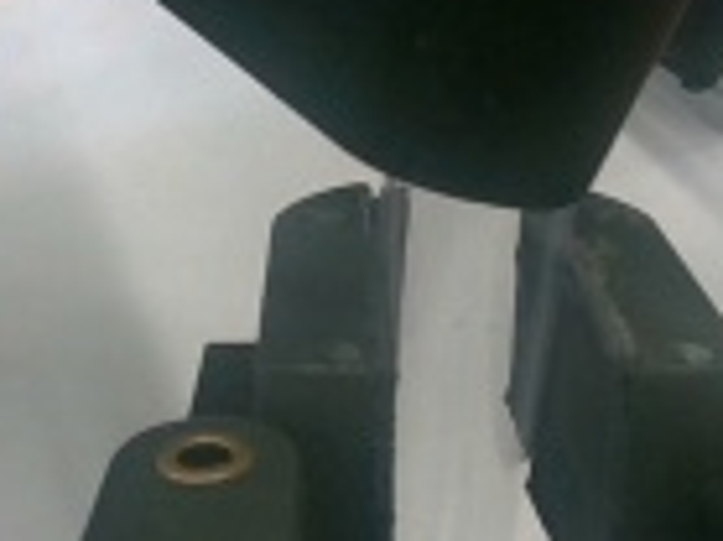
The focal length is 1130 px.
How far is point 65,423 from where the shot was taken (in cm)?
22.5

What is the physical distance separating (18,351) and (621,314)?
183mm

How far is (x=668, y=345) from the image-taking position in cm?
7.9

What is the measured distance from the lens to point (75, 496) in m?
0.212

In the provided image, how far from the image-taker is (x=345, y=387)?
0.255ft

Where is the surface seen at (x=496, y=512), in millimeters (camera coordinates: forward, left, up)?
(92, -11, -20)

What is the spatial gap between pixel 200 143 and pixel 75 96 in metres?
0.045

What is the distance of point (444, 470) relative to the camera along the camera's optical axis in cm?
9.0

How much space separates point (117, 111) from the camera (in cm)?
29.2

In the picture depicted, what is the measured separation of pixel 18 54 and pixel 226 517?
277 millimetres

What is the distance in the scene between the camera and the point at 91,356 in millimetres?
236

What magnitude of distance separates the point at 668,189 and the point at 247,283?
0.092 metres

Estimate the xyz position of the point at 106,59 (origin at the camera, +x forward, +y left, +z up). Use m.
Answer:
(0.309, 0.069, 0.057)

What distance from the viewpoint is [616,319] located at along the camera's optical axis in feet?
0.269

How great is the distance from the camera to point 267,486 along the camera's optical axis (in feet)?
0.228

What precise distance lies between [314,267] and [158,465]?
0.025 m

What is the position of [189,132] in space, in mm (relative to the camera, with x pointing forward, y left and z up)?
(282, 42, 34)
